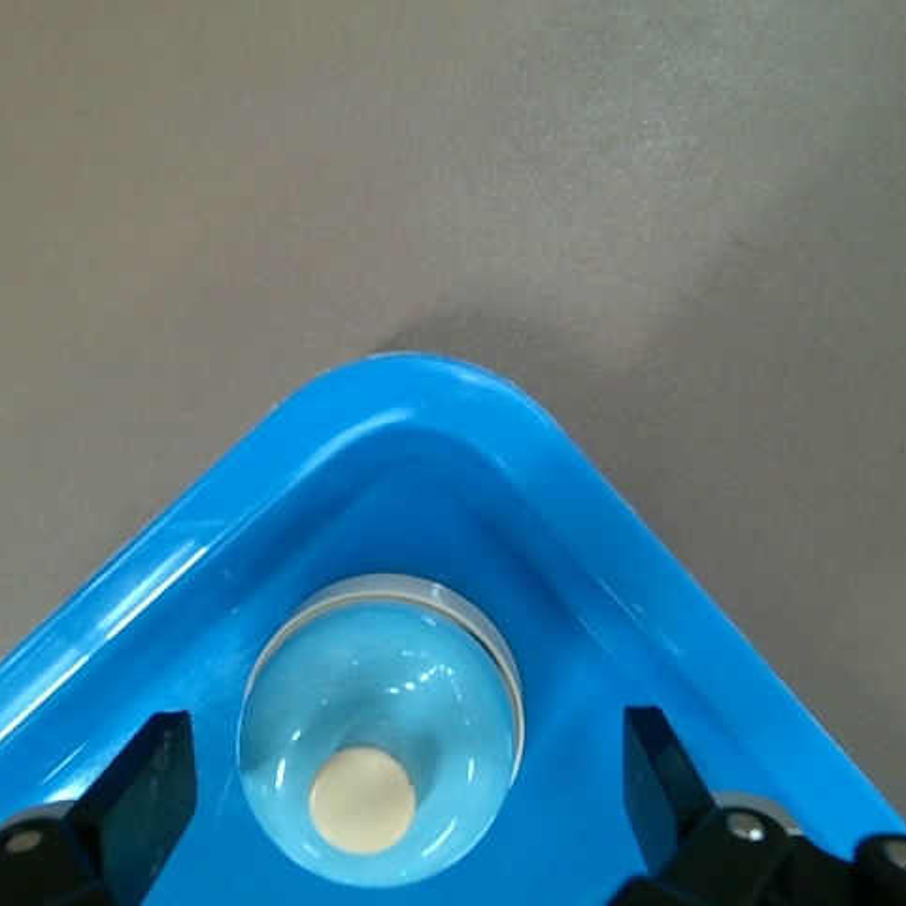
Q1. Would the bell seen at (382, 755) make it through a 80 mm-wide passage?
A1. Yes

